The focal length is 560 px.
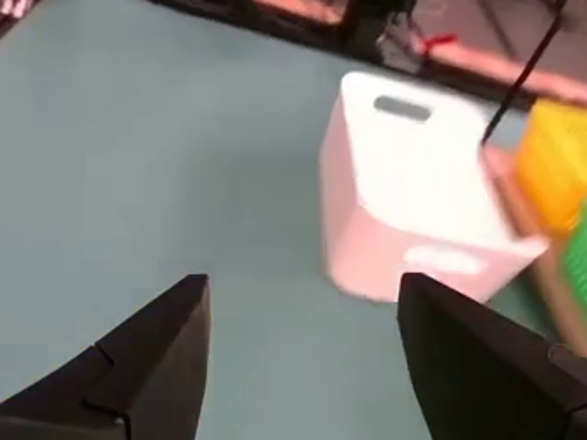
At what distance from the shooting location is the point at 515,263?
383 millimetres

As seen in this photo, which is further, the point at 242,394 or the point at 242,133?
the point at 242,133

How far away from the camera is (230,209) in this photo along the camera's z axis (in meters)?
0.430

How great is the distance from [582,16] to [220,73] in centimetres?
416.0

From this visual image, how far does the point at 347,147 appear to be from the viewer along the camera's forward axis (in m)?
0.418

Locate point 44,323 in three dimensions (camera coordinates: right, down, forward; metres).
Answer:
(-0.142, 0.059, 0.313)

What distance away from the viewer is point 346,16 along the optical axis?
26.36 inches

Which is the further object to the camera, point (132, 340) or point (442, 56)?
point (442, 56)

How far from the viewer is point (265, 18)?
2.109 feet

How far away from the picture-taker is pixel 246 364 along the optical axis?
337 mm

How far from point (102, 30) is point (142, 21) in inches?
2.08

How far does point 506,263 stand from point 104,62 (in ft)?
1.282

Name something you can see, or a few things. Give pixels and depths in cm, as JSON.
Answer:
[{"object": "white basket", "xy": [418, 185], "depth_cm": 42.9}]

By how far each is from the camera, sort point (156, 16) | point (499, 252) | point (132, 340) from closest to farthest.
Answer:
point (132, 340) → point (499, 252) → point (156, 16)

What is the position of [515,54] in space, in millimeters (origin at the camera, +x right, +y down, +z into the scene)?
(1195, -898, 3075)

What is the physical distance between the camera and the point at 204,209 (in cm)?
42.1

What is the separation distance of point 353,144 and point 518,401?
1.141 feet

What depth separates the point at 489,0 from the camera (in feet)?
11.889
